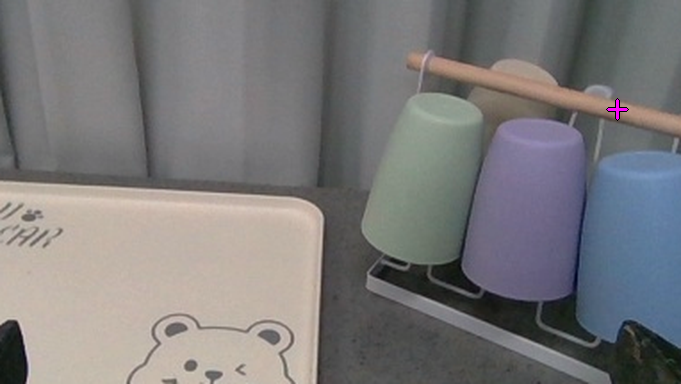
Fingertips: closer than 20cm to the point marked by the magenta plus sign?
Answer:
no
